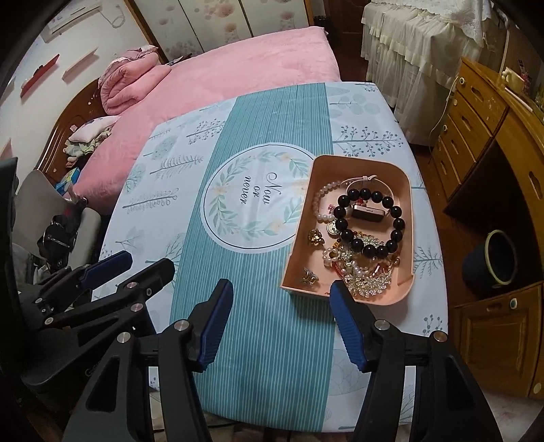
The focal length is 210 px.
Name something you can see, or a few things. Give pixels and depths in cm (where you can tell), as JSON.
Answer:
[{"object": "pearl bracelet", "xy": [320, 195]}, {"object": "crystal brooch", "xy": [369, 282], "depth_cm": 21.8}, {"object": "dark round bin", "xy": [500, 258]}, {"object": "pink tray", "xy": [405, 190], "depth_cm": 23.5}, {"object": "black bead bracelet", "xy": [398, 224]}]

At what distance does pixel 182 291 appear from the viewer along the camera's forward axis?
0.279m

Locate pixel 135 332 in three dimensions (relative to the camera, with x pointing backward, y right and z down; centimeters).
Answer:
(-7.5, -7.1, 4.8)

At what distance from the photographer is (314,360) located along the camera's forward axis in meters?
0.208

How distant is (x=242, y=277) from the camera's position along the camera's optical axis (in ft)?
0.881

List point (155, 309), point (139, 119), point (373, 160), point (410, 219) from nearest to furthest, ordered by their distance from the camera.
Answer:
point (410, 219) → point (373, 160) → point (155, 309) → point (139, 119)

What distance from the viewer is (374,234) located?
0.250 metres

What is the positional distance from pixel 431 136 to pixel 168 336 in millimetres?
1373

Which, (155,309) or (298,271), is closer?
(298,271)

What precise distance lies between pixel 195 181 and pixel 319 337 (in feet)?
1.105

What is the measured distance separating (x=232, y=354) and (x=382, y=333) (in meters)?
0.221

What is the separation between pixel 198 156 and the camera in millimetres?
394

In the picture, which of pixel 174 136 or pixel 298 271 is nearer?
pixel 298 271

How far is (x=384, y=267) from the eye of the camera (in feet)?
0.739

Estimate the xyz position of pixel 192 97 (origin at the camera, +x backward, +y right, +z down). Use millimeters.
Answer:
(-842, -458, -710)

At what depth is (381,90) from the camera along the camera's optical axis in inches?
45.86

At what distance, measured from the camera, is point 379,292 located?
0.214m

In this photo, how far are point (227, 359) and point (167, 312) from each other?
122 millimetres
